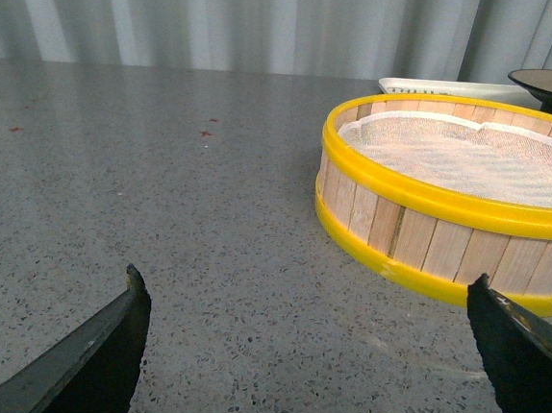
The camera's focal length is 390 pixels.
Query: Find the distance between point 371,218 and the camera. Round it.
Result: 23 cm
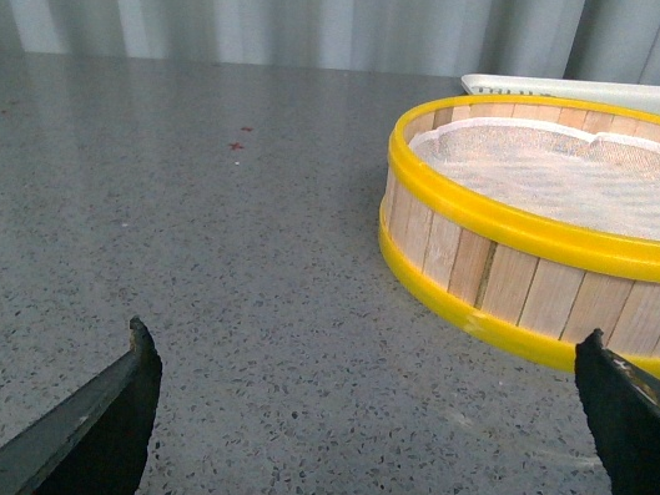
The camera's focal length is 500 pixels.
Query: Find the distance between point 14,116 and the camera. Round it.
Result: 48 cm
